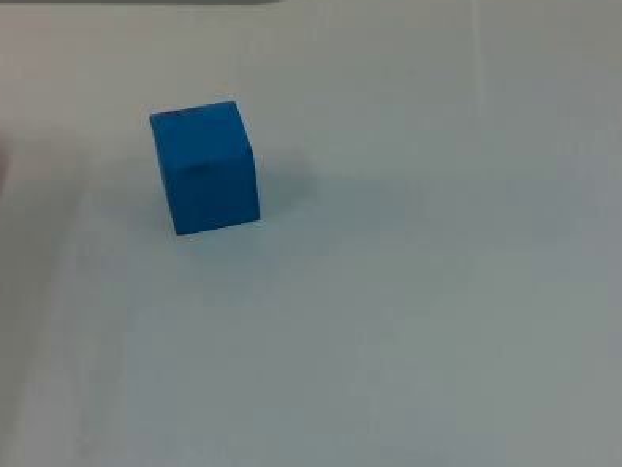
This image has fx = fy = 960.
Q1. Determine the physical width of the blue cube. Answer in millimeters. Roughly is fine.
A1. approx. 51 millimeters

Q2. From where this photo was taken, how far away is the blue cube (millimeters)? Roughly is fine.
A2. approx. 530 millimeters

